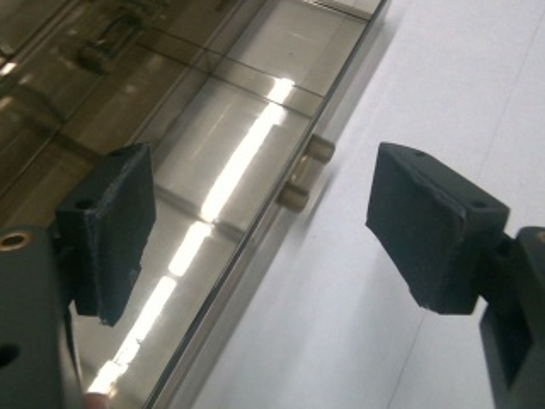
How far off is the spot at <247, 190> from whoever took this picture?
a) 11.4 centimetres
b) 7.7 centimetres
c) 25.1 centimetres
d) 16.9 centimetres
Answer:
d)
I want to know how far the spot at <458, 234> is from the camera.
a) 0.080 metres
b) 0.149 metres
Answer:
a)
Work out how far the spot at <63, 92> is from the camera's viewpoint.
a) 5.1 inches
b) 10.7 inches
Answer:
a)
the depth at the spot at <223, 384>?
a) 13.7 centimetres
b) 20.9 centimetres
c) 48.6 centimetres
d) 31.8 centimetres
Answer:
a)
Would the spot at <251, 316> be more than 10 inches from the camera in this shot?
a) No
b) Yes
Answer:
a)
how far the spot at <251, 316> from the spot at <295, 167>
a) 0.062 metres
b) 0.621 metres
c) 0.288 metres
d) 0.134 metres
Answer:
a)
